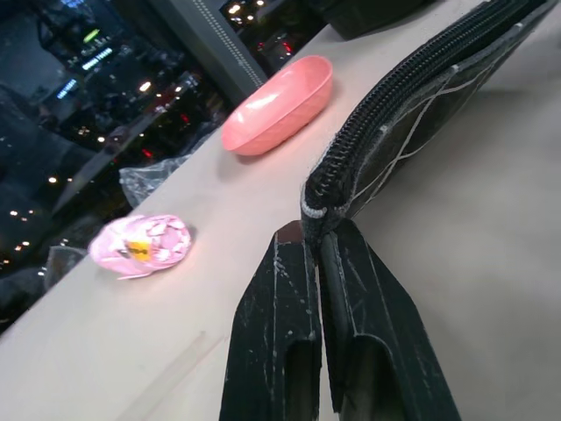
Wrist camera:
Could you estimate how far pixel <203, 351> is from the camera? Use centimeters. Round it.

Pixel <203, 351> sits about 21 cm away.

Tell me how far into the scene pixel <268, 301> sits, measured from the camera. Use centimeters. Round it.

It's 6 cm away.

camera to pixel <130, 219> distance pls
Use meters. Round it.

0.34 m.

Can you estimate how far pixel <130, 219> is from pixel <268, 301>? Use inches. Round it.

Best guess: 12 in.

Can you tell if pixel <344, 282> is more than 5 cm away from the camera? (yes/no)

Yes

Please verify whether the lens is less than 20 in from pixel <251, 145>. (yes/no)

Yes

